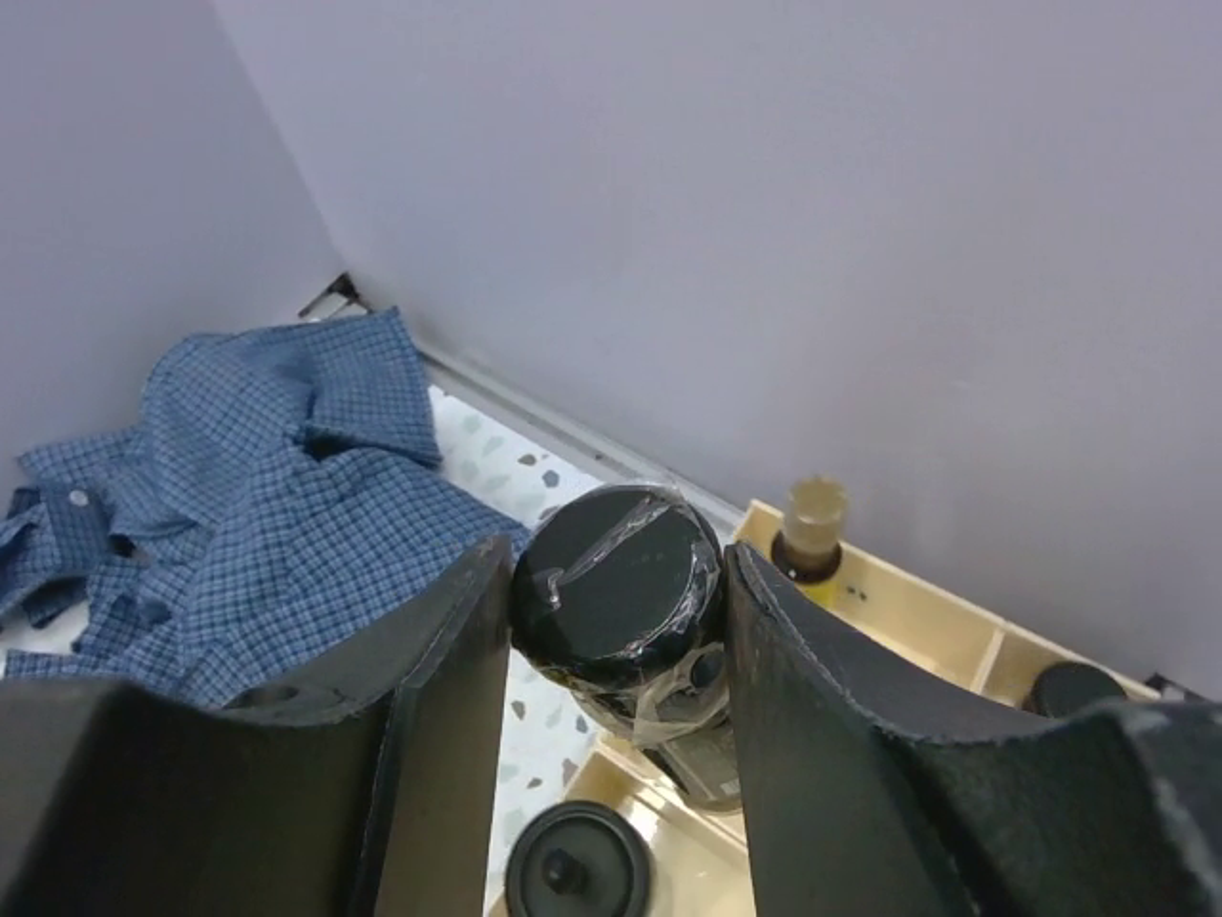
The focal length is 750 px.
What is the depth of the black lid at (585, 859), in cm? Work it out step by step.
True size ≈ 5.9 cm
Edge pixels: (510, 859), (650, 859)
Size in the image = 650 - 510 = 140 px
Distance = focal length · true size / size in the image = 750 · 5.9 / 140 = 31.6 cm
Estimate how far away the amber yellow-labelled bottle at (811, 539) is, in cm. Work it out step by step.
True size ≈ 2.9 cm
Edge pixels: (777, 534), (838, 544)
Size in the image = √((838 - 777)² + (544 - 534)²) = 62 px
Distance = focal length · true size / size in the image = 750 · 2.9 / 62 = 35.1 cm
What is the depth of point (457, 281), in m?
0.607
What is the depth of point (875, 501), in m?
0.471
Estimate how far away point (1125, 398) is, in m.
0.315
